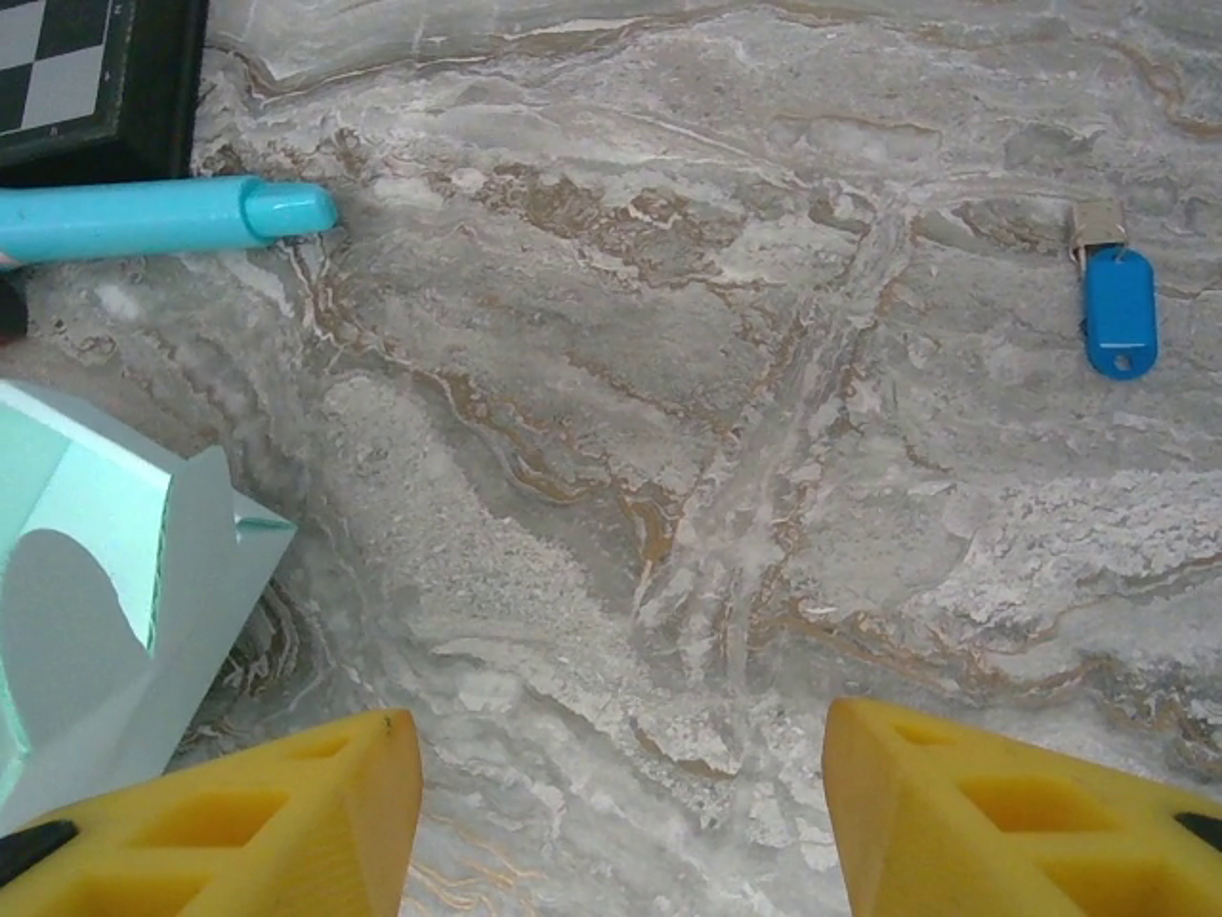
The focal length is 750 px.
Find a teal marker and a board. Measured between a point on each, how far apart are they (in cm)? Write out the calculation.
Teal marker: pixel (163, 214), depth ≈ 33.7 cm
Board: pixel (79, 69), depth ≈ 35.7 cm
Offset across the image ≈ 9.3 cm
Depth offset = 35.7 − 33.7 = 2.0 cm
Total distance = √(offset across the image² + depth offset²) = √(9.3² + 2.0²) = 9.5 cm
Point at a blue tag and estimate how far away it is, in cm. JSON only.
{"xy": [1117, 318], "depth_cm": 26.1}
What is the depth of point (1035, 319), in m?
0.273
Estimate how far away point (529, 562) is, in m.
0.287
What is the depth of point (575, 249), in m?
0.321
